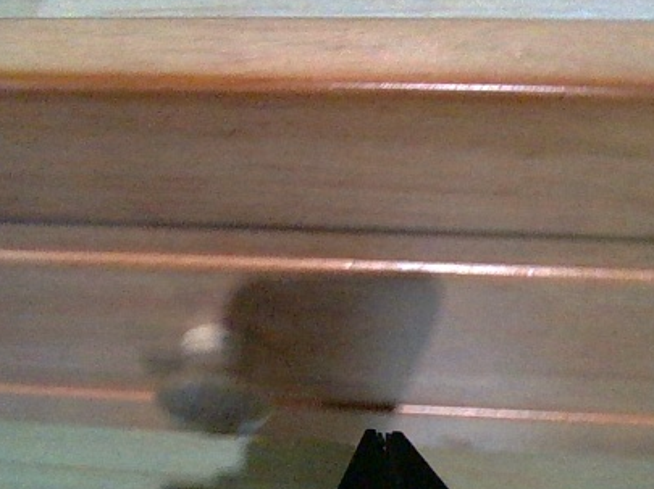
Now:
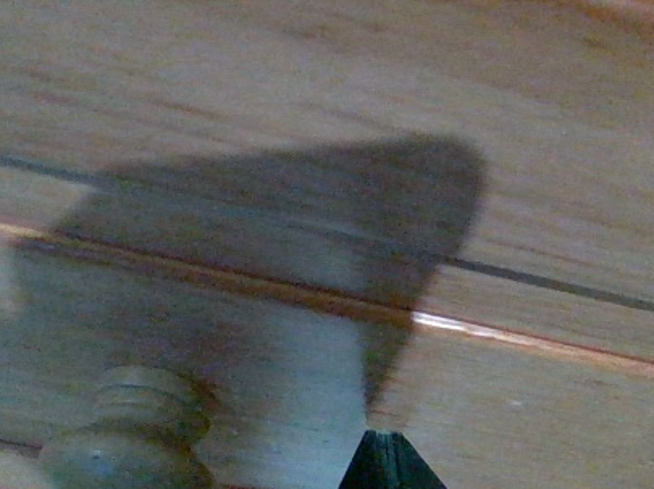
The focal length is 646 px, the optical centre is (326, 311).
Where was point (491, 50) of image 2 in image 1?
out of view
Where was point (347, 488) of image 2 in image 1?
on the gripper
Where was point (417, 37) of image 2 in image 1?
out of view
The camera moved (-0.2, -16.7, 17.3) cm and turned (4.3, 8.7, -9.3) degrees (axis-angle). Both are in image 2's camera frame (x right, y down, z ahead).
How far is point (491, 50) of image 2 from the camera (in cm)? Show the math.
In image 1: out of view, so can't triangulate
Depth by eye ≈ 5.4 cm
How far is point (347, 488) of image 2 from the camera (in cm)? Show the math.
In image 1: it moves with the camera, so can't triangulate
Depth by eye ≈ 8.0 cm
